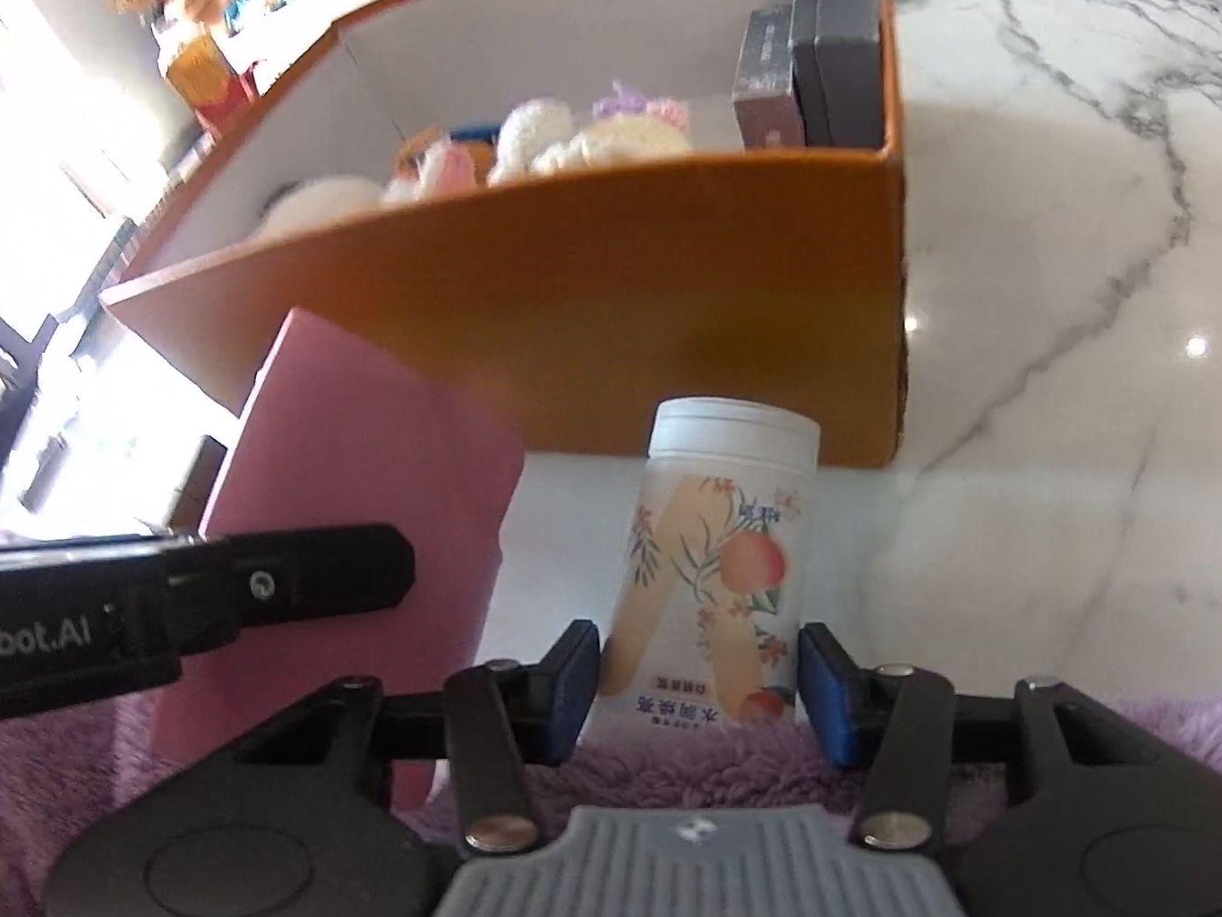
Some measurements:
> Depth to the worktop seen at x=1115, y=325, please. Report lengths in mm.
Approximately 215 mm.
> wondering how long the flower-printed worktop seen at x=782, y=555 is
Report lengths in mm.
I can't see the flower-printed worktop here.
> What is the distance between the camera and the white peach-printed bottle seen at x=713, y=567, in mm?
Approximately 130 mm.
